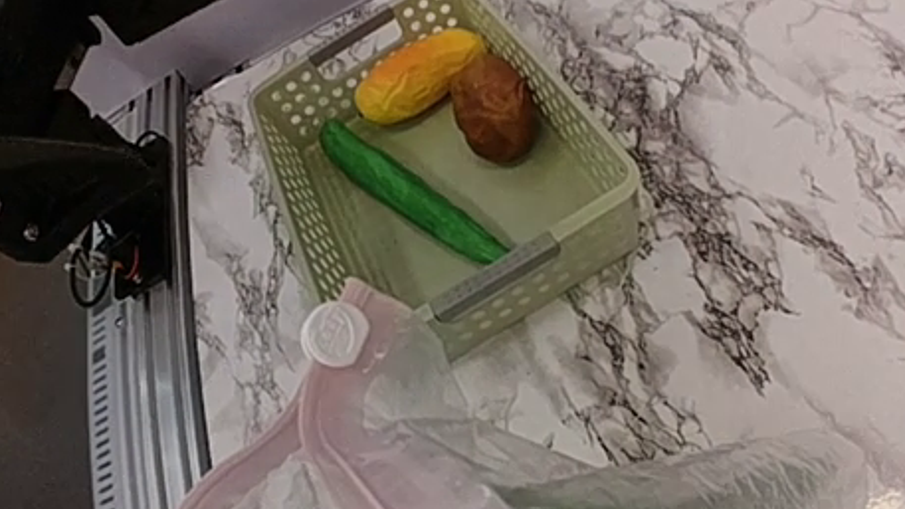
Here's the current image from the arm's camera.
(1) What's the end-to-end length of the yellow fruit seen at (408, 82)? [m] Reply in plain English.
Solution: Along its longest axis, the yellow fruit seen at (408, 82) measures 0.118m.
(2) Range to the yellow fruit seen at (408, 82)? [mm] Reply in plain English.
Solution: In camera coordinates, the yellow fruit seen at (408, 82) has a depth of 541mm.
